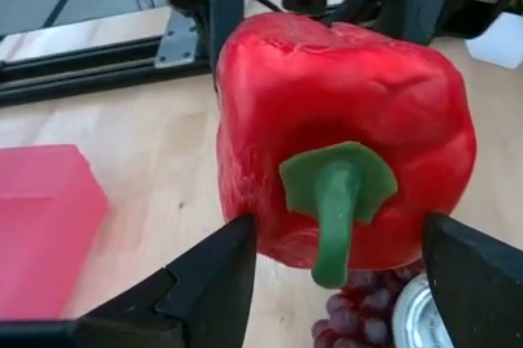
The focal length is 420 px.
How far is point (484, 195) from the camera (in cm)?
34.1
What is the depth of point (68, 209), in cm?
35.1
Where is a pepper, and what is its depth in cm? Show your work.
Position in the image: (349, 147)
Edges: (217, 150), (475, 150)
Apparent span = 475 − 217 = 258 px
Actual span ≈ 6.5 cm
Depth = focal length × actual span / apparent span = 420 × 6.5 / 258 = 10.6 cm
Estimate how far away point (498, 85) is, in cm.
41.4
